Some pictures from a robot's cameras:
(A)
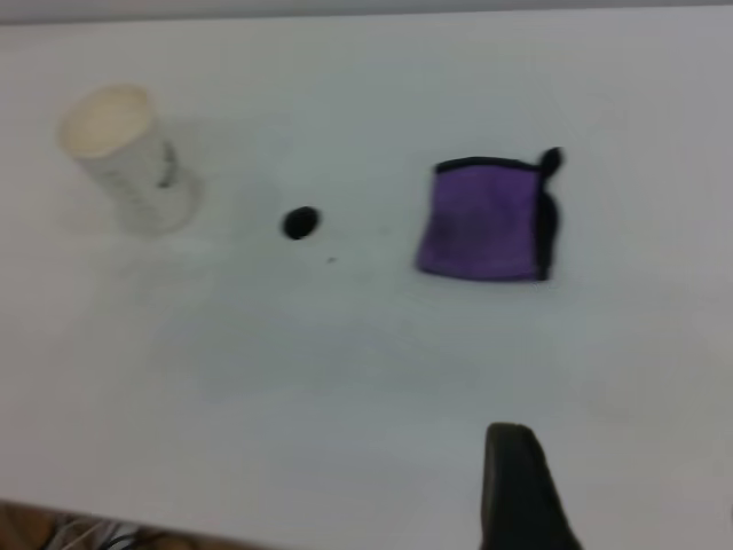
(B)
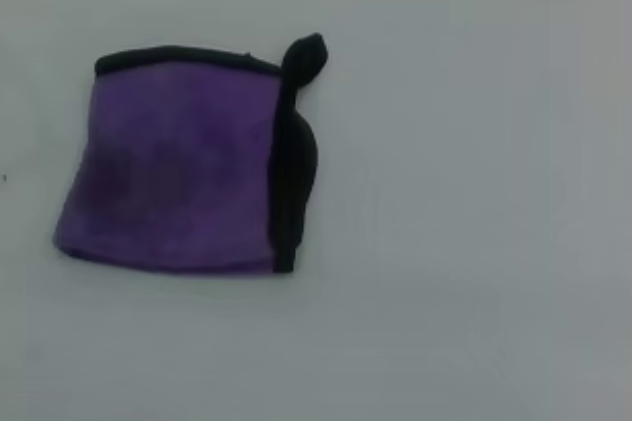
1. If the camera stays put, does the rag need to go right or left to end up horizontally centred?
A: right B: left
A: right
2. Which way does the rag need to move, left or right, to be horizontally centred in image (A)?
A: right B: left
B: left
